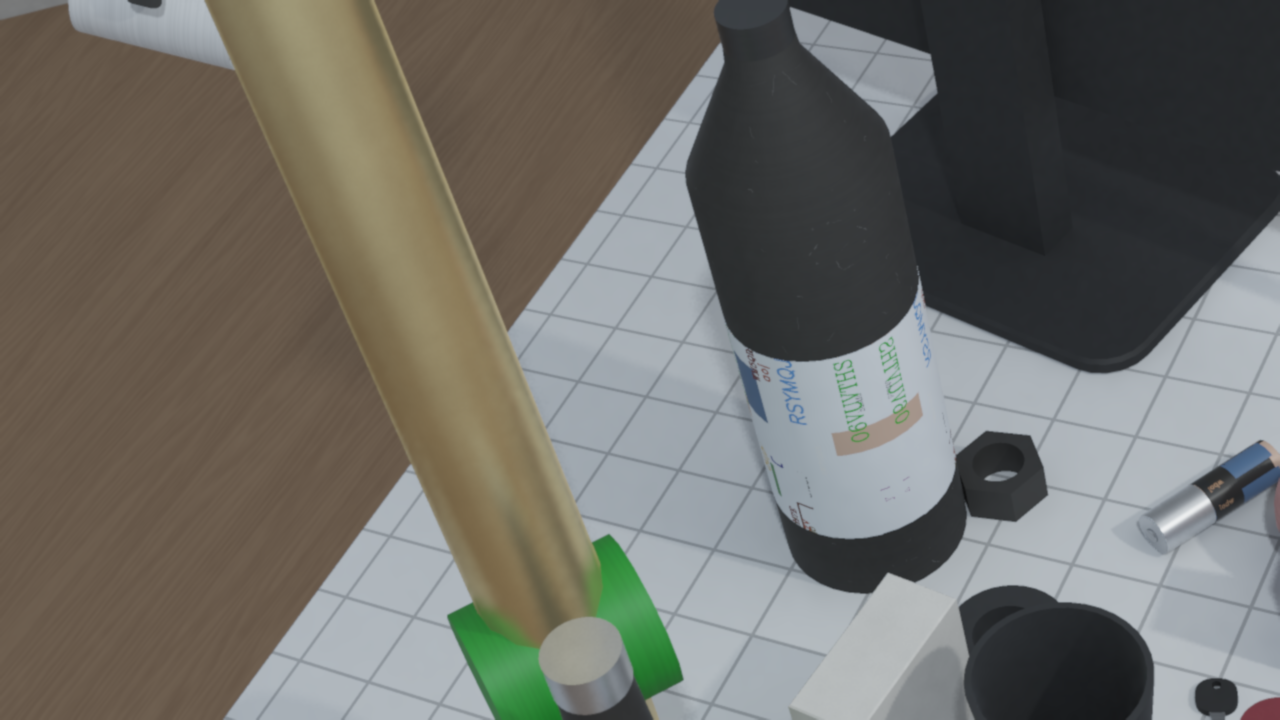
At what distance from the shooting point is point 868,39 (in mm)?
1430

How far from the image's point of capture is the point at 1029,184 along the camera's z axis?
121.3cm

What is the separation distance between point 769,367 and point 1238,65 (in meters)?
0.267

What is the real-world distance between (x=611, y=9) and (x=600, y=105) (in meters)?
0.196

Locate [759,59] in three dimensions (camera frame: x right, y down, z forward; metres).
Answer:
(0.047, -0.119, 0.942)

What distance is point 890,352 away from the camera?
102.4 centimetres

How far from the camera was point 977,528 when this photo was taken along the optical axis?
1.134m

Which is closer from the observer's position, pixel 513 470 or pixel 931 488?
pixel 513 470

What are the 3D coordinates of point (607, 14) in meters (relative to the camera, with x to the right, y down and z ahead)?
(-0.041, -0.435, 2.992)

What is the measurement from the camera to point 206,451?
257.4 cm

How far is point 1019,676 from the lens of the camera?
979mm

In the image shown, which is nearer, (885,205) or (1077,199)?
(885,205)

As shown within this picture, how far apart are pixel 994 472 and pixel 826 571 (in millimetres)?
102

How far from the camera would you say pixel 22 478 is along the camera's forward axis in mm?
2612

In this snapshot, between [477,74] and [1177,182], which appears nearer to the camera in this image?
[1177,182]

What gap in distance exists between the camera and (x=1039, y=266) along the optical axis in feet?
4.065

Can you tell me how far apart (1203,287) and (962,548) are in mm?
199
